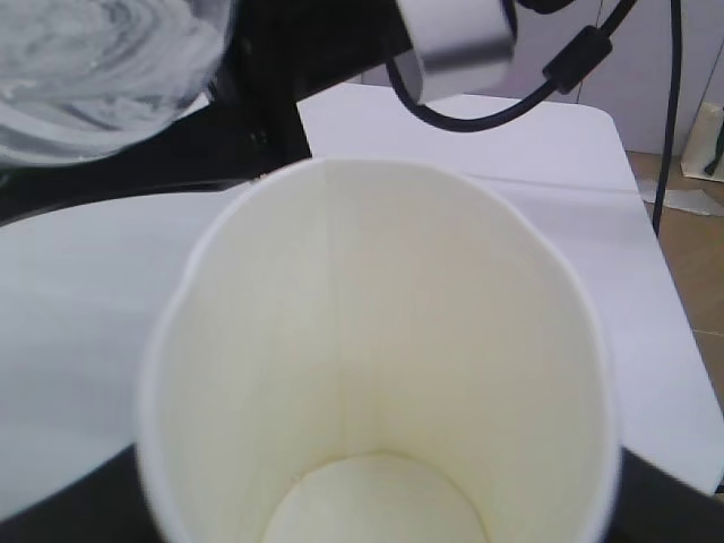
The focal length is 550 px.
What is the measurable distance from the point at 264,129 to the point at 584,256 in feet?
0.768

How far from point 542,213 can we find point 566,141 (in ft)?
0.397

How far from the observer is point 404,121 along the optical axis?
1.633 ft

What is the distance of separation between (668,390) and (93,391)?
25.8cm

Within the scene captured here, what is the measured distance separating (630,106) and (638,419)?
5.613 ft

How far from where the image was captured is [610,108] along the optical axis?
173.5 cm

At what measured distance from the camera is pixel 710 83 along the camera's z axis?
169.1 cm

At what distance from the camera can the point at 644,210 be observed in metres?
0.378

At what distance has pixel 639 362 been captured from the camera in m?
0.268

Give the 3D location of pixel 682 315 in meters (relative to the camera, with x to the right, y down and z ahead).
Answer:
(0.168, 0.033, 0.295)

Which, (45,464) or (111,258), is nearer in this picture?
(45,464)

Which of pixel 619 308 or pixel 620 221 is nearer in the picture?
pixel 619 308

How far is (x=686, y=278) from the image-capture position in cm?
136.6

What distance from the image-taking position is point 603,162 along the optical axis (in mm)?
435

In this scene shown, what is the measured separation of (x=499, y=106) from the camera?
525 millimetres

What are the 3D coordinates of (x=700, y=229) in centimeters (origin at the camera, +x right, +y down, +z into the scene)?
(93.2, -6.6, 154.6)

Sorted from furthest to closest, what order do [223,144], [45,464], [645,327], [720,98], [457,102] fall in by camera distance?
[720,98]
[457,102]
[645,327]
[45,464]
[223,144]
